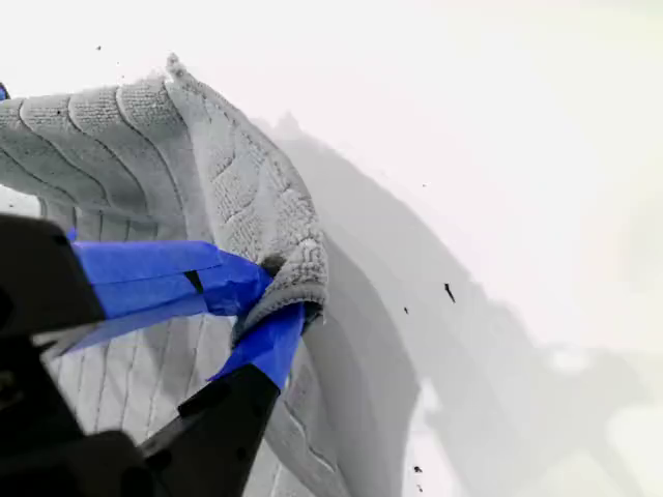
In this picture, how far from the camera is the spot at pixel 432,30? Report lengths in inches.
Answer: I'd say 7.9 inches.
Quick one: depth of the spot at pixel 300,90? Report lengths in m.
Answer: 0.228 metres or so.
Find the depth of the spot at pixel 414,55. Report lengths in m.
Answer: That's 0.205 metres.
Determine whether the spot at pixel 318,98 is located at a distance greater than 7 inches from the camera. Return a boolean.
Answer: true
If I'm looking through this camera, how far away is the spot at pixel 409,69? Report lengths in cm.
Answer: Looks like 20.6 centimetres.
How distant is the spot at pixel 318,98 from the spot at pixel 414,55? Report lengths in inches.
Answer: Roughly 1.9 inches.
